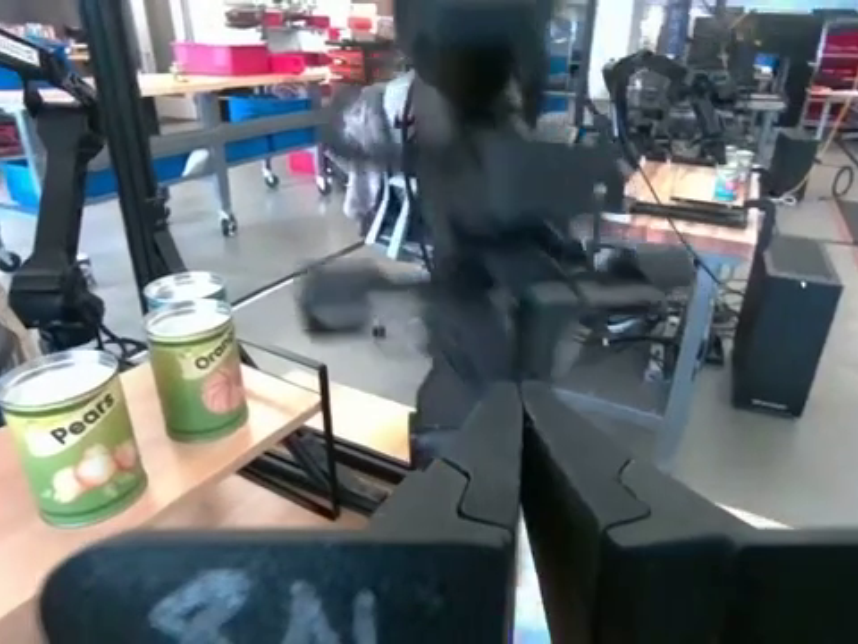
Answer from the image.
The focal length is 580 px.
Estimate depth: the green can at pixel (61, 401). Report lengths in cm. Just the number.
35.4
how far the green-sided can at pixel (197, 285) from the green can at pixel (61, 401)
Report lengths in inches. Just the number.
7.2
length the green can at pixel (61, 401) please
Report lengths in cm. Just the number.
11.8
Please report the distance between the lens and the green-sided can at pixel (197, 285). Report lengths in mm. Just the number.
519
